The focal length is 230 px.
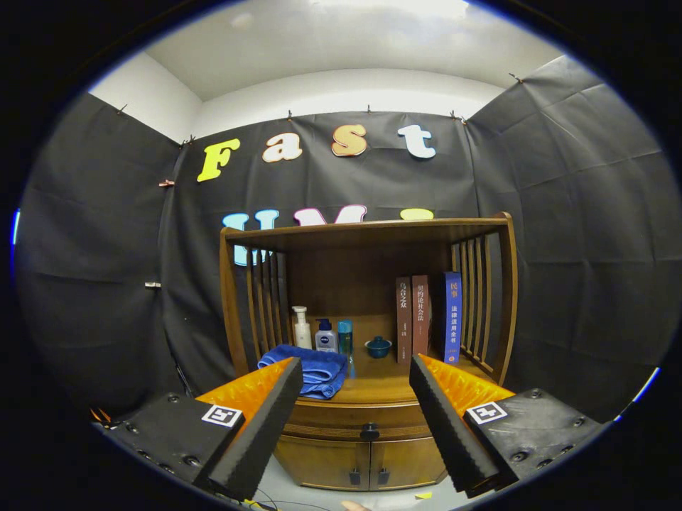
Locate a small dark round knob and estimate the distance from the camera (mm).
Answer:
[369,431], 320 mm

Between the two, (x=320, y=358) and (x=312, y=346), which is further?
(x=312, y=346)

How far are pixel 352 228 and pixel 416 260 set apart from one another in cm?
38.6

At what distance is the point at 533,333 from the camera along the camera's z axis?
0.65 metres

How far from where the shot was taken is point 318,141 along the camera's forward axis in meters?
1.13

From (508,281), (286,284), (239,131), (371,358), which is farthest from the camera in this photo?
(239,131)

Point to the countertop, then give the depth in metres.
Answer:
(385, 387), 0.411 metres

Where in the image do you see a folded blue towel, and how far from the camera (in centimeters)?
[314,370], 41.3 centimeters

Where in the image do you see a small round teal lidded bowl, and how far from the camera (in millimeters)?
(378, 346), 575 millimeters

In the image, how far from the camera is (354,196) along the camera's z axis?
3.501ft

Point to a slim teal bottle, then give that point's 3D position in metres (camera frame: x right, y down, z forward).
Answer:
(345, 336), at (0.010, 0.242, 0.571)

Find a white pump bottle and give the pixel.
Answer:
(301, 328)

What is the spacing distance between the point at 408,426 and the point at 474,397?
43.6cm

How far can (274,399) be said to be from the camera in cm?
8.4

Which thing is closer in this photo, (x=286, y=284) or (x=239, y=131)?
(x=286, y=284)

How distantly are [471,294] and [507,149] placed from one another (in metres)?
0.99

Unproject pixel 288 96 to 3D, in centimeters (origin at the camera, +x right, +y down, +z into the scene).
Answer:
(-39.4, -129.3, 123.8)

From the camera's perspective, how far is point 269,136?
1.17 meters

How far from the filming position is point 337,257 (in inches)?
28.93

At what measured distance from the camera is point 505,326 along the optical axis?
32.8 centimetres

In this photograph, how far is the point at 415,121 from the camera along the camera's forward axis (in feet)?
3.60

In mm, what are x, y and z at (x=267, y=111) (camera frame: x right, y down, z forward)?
(-512, -1121, 1225)

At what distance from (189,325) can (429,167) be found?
1.65 m
